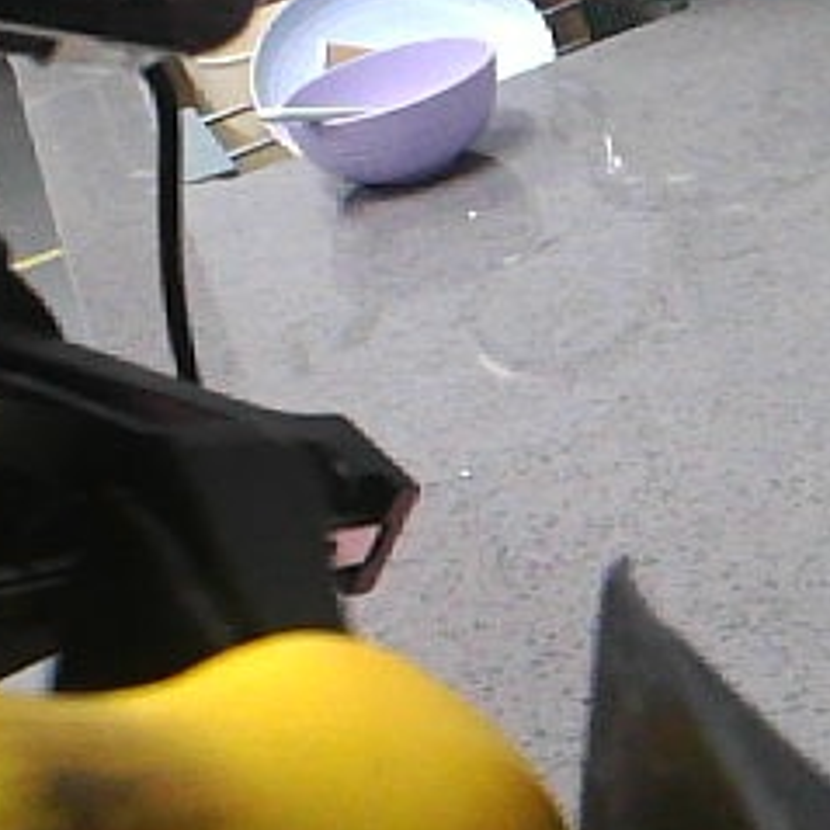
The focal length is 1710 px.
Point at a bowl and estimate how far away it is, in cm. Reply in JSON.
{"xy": [432, 116], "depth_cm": 93.9}
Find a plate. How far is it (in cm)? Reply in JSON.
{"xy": [387, 1], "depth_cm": 121.3}
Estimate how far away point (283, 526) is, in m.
0.20
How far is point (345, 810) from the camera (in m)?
0.09
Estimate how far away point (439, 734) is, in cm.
9.5
